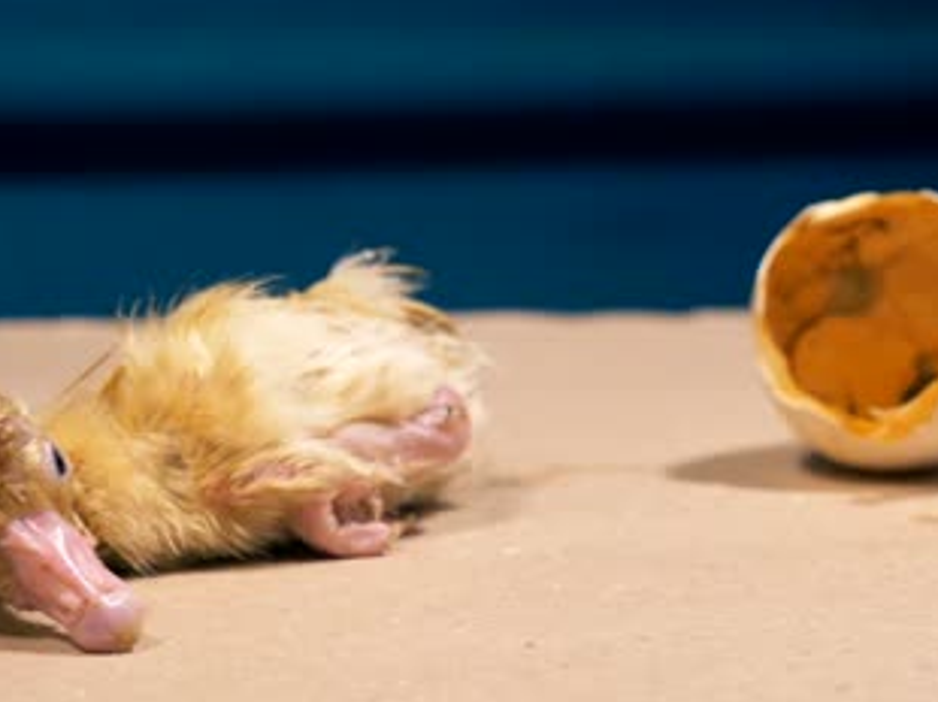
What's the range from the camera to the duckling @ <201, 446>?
approximately 19 in
